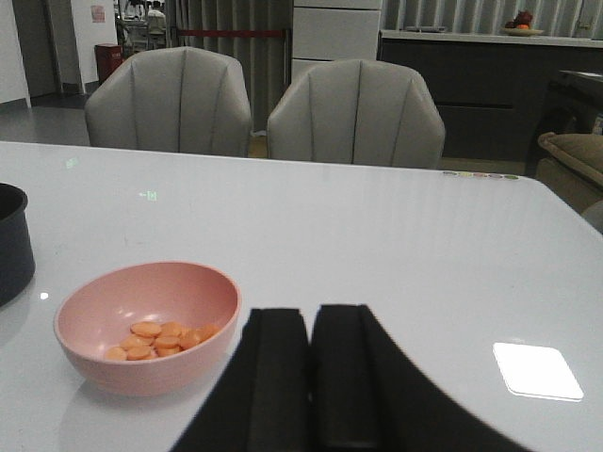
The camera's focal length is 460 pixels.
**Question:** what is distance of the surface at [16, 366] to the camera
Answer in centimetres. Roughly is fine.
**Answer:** 37 centimetres.

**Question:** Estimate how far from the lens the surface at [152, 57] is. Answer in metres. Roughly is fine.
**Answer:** 1.36 metres.

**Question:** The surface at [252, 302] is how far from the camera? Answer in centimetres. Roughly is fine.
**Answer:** 46 centimetres.

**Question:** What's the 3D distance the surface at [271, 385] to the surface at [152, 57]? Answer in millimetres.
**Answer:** 1427 millimetres.

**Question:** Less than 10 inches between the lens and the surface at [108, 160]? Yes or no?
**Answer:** No.

